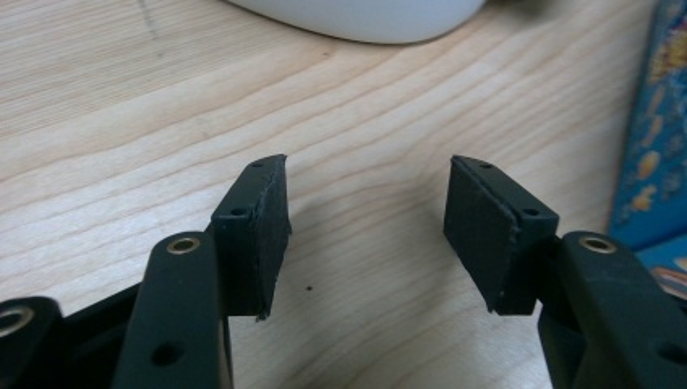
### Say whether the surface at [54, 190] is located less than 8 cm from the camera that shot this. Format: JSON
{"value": false}

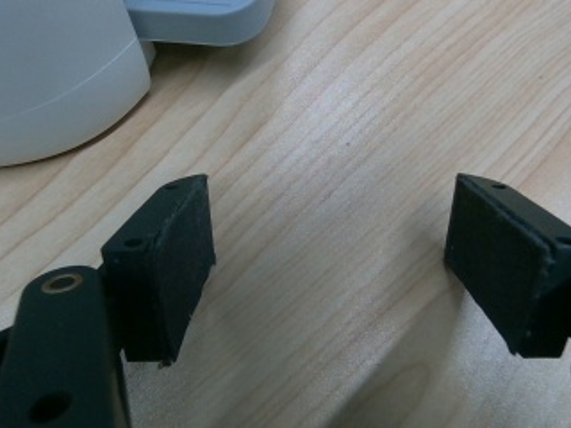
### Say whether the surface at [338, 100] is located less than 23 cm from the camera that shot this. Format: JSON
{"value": true}

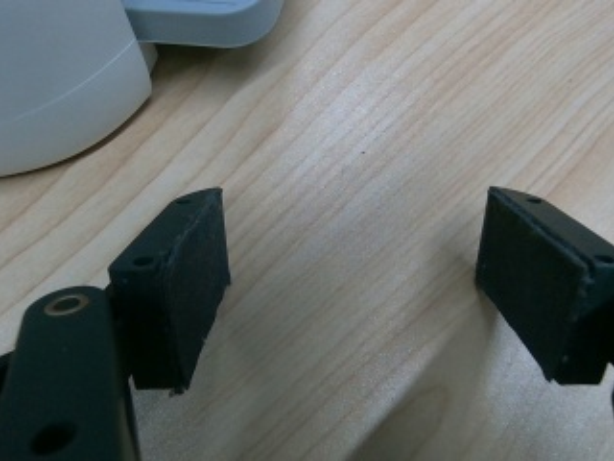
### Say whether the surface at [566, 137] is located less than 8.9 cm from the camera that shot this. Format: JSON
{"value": false}

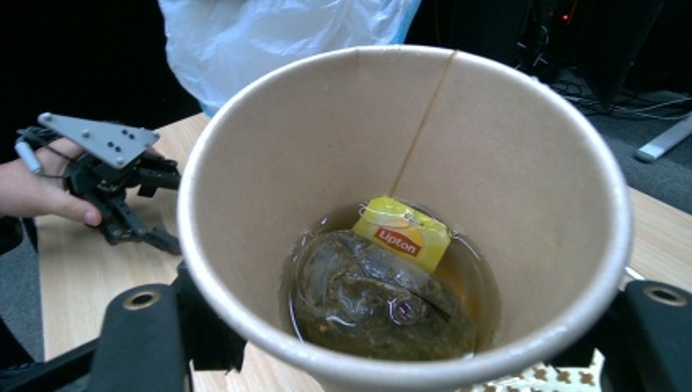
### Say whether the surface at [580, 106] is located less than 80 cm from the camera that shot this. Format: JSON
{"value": false}

